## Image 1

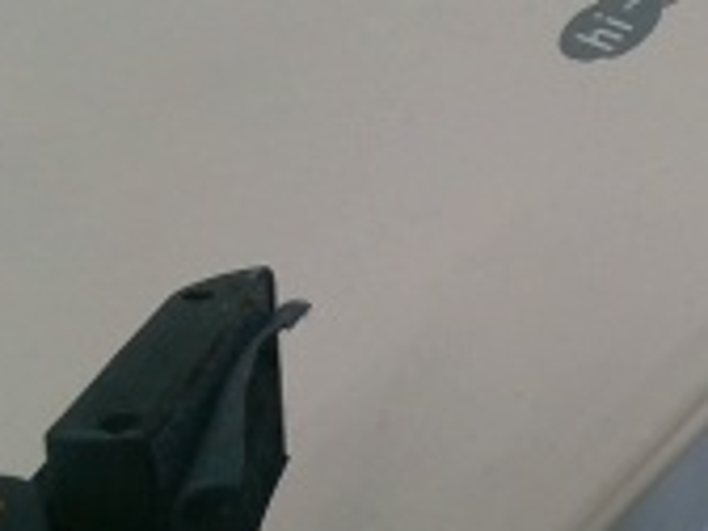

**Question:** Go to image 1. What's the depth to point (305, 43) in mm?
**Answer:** 269 millimeters

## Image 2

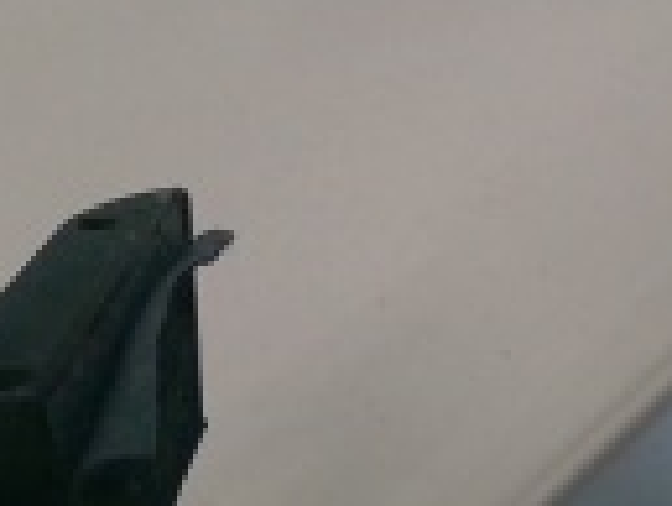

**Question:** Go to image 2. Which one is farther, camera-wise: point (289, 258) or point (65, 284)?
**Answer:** point (289, 258)

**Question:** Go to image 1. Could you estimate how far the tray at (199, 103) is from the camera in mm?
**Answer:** 262 millimeters

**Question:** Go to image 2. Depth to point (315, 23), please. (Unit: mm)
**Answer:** 255 millimeters

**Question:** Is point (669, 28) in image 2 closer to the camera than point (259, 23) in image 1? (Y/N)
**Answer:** Y

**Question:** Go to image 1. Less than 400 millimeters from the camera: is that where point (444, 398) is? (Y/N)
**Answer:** Y

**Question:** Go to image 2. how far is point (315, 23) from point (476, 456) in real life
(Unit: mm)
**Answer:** 112 millimeters

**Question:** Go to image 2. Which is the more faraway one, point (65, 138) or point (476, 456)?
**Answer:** point (65, 138)

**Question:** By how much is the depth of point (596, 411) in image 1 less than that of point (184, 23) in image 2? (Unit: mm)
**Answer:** 72 millimeters

